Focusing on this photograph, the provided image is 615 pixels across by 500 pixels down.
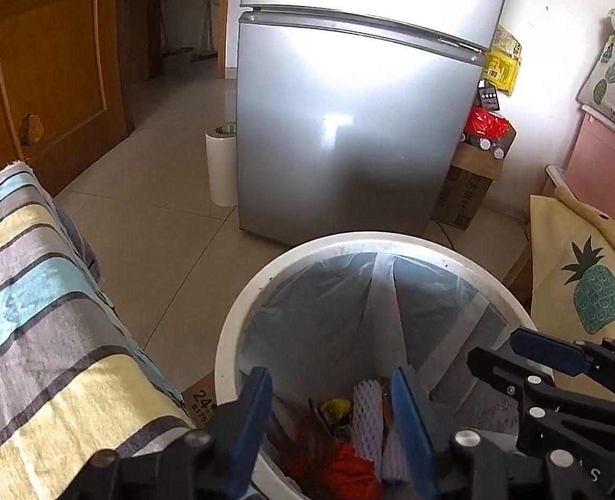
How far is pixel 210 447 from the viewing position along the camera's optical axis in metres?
0.069

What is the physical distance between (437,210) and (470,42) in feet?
2.224

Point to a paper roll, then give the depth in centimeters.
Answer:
[221, 168], 95.9 centimeters

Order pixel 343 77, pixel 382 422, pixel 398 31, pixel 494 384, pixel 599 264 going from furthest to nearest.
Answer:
pixel 343 77
pixel 398 31
pixel 599 264
pixel 382 422
pixel 494 384

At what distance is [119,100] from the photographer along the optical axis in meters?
1.290

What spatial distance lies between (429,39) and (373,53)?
0.347ft

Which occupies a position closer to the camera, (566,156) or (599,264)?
(599,264)

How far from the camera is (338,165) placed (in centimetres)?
70.3

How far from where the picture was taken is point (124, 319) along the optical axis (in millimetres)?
722

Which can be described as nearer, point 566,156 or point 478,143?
point 478,143

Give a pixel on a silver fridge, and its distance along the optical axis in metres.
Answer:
(362, 98), 0.586 metres

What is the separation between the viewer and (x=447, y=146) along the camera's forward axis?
601mm

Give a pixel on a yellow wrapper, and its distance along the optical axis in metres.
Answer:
(338, 408), 0.320 metres

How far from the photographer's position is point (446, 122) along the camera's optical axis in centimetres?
56.8

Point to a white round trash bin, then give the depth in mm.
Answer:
(228, 329), 203 mm

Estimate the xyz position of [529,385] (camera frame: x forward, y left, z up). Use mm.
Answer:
(112, -97, -57)

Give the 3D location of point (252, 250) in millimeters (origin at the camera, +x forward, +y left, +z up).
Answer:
(919, 154, 0)

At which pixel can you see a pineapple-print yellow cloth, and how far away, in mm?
[603,286], 331 mm

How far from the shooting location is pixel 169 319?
0.734 meters

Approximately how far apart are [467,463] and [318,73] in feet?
2.124

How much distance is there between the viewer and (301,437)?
0.279 meters
